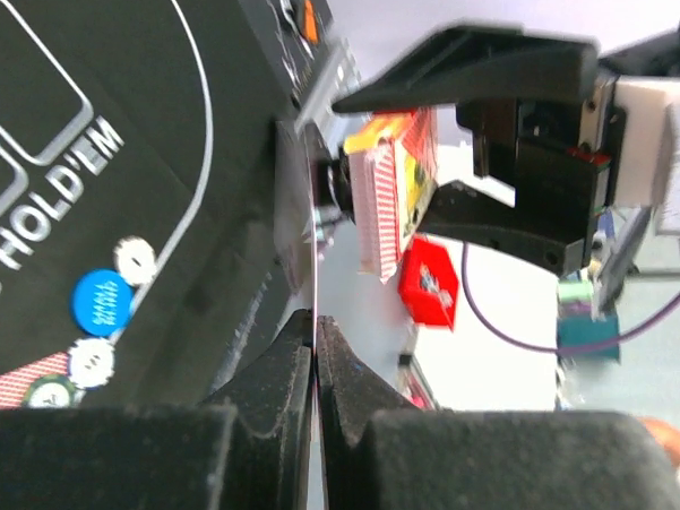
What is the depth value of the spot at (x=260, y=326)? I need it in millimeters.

The spot at (x=260, y=326) sits about 550 mm away.

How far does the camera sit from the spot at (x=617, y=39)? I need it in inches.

Around 26.7 in.

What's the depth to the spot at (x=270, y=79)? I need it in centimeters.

It's roughly 59.0 cm from the lens.

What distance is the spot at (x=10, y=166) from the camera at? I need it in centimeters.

It's 30.9 cm away.

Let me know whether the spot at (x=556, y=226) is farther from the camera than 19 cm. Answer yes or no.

Yes

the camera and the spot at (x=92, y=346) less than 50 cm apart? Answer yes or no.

Yes

